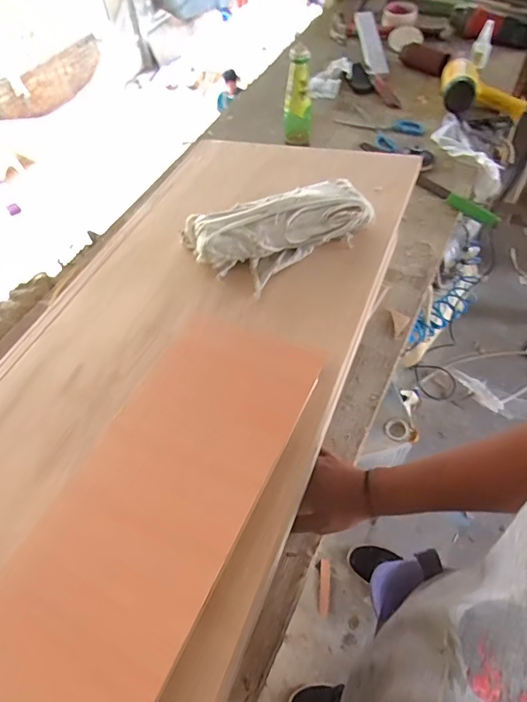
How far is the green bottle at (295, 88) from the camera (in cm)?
85.9
